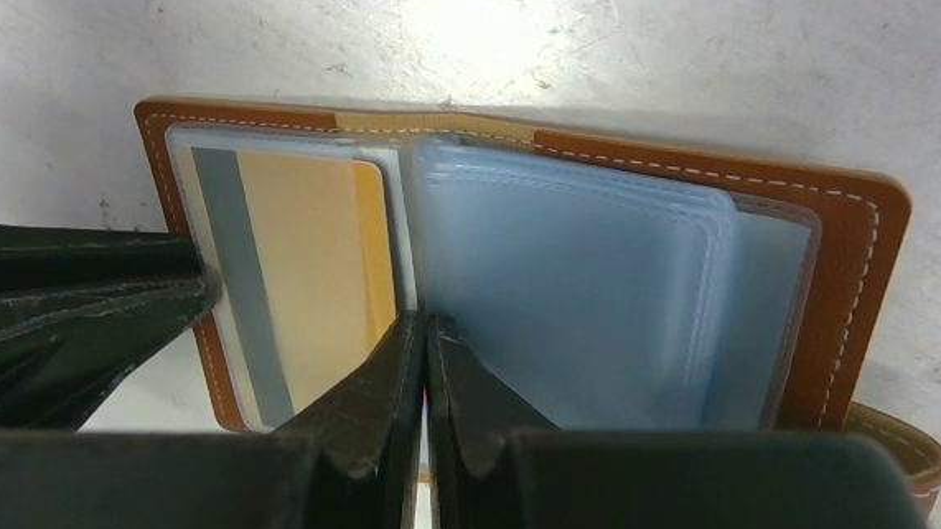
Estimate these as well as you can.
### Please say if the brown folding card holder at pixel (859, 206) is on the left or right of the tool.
right

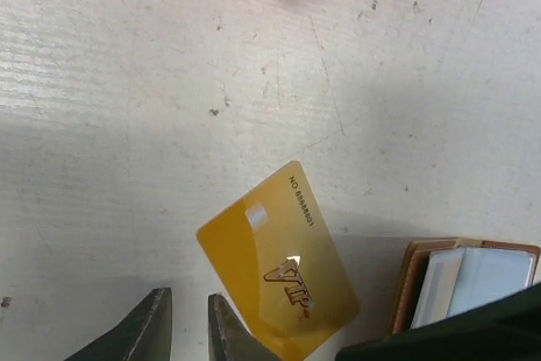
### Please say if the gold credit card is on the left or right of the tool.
right

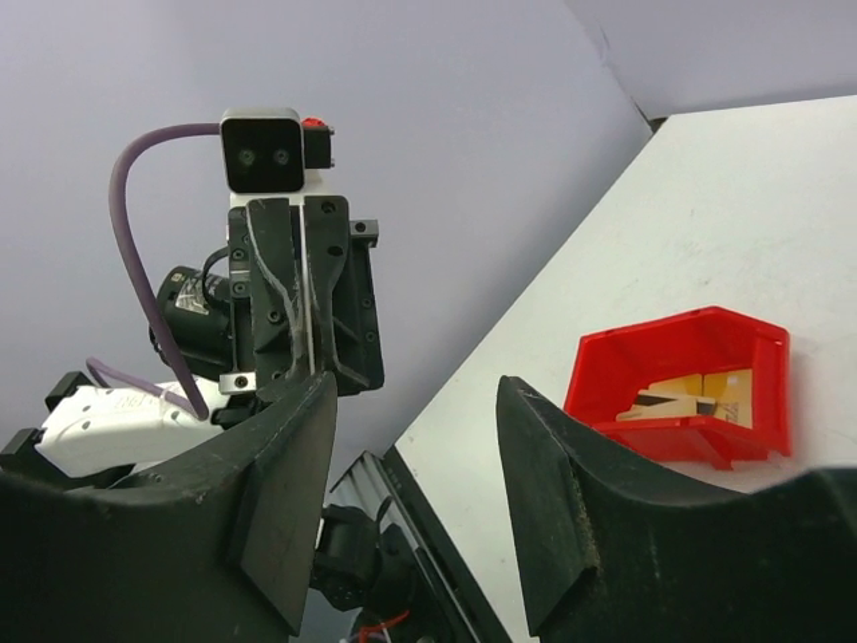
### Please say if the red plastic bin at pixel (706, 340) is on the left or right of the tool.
right

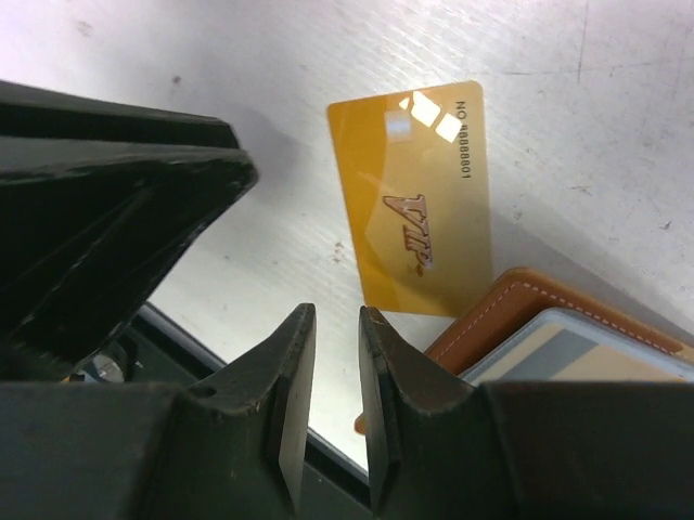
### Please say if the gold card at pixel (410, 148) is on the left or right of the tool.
right

